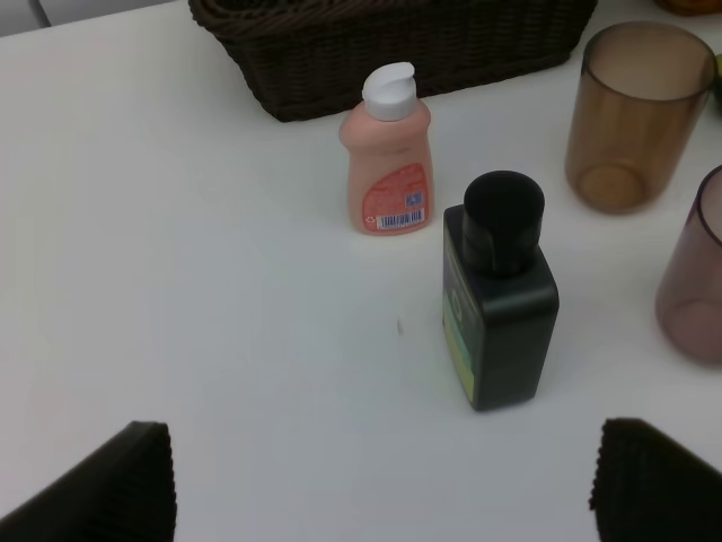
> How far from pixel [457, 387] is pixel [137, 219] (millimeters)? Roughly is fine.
247
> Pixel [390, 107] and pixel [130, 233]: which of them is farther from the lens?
pixel [130, 233]
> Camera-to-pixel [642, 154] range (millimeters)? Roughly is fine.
388
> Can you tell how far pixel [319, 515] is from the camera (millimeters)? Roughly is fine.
352
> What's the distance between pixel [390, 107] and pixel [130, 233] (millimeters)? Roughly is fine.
209
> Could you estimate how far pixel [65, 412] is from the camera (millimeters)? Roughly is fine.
394
